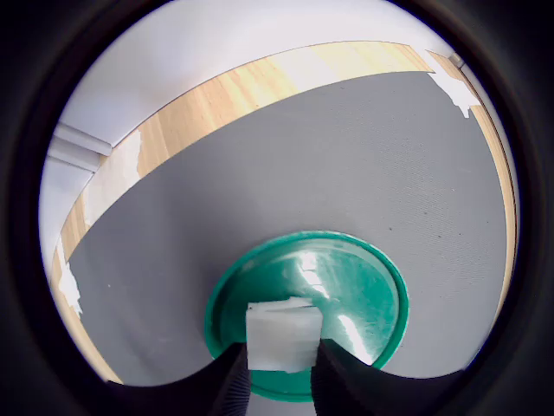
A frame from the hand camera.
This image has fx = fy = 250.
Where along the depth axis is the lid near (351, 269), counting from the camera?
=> The lid near (351, 269) sits about 8.7 centimetres away.
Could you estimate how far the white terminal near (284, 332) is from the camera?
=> Approximately 6.9 centimetres.
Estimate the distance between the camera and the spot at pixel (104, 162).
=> The spot at pixel (104, 162) sits about 9.7 centimetres away.
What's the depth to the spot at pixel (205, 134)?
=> Depth: 9.7 centimetres.
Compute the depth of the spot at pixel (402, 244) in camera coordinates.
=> It's 9.2 centimetres away.
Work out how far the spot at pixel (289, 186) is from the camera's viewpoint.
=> It's 9.4 centimetres away.
